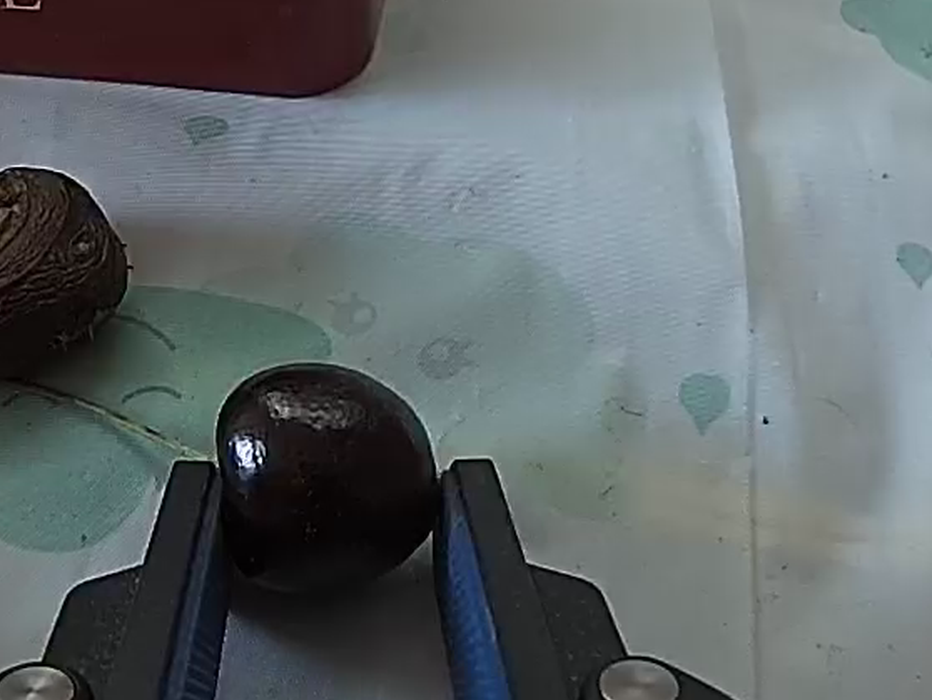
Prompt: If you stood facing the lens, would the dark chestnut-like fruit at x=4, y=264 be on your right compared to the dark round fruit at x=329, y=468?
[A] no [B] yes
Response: B

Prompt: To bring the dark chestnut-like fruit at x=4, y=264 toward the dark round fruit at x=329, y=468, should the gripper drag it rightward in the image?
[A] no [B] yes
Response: B

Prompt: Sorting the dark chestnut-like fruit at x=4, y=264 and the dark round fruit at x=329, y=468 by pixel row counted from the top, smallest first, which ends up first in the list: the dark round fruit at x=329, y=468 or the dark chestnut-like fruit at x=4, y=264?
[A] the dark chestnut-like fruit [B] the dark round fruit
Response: A

